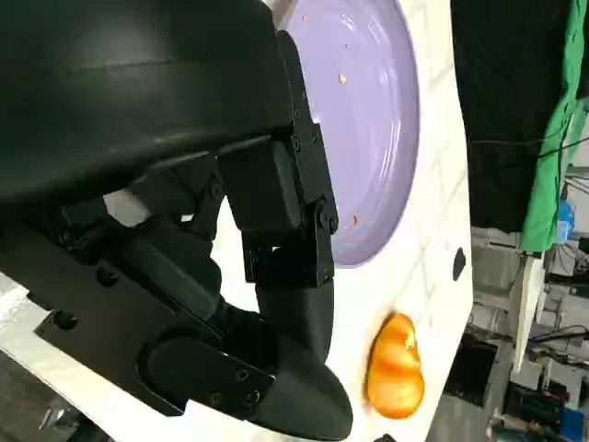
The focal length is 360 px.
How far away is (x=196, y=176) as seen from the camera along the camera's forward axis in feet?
0.54

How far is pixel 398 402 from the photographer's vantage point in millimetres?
377

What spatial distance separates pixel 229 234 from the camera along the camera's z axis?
8.28 inches

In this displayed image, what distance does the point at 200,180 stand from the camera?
0.16m

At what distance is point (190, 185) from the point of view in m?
0.16

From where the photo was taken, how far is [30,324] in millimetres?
142
